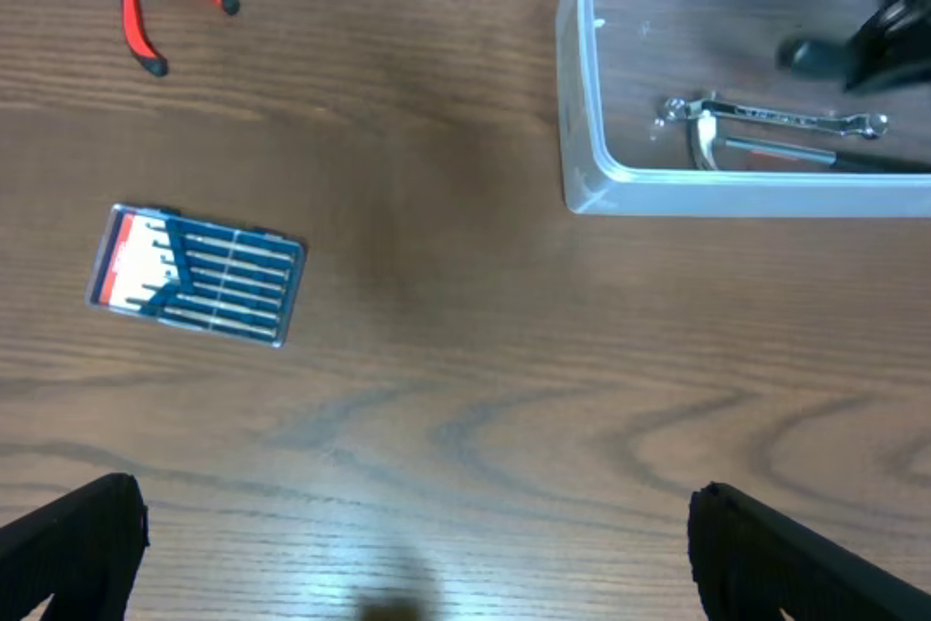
pre-approach gripper alignment for the pliers - Left: 192 millimeters and up: 60 millimeters
forward reach from the gripper tips to the pliers - 360 millimeters
